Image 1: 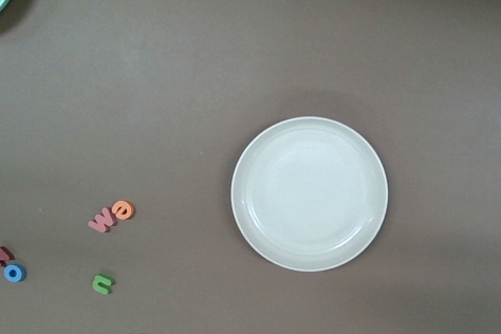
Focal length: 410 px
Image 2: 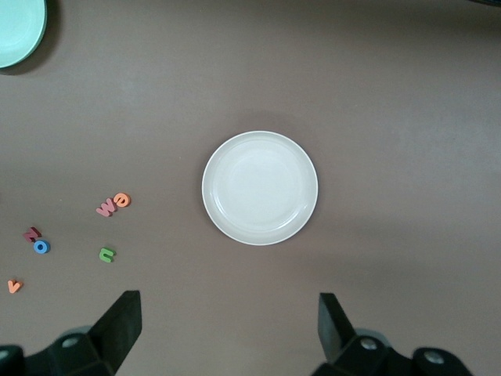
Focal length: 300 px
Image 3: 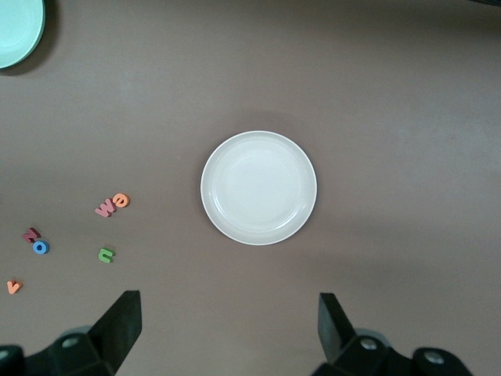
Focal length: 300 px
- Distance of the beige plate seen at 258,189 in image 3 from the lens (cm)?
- approximately 53.9cm
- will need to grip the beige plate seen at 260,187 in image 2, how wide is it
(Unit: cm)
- approximately 20.0cm
